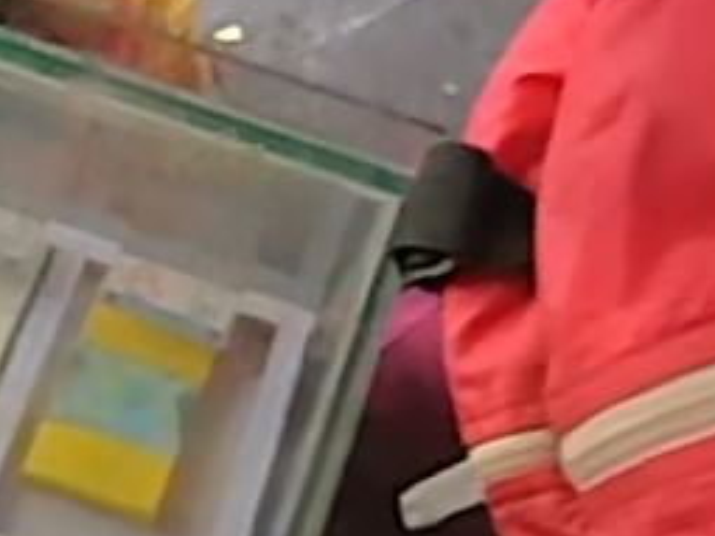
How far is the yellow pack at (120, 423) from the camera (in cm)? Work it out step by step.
Edges: (158, 316), (86, 501)
Real span ≈ 8.1 cm
Span in the image = √((158 - 86)² + (501 - 316)²) = 199 px
Focal length ≈ 1730 px
Distance = focal length · real span / span in the image = 1730 · 8.1 / 199 = 70.4 cm
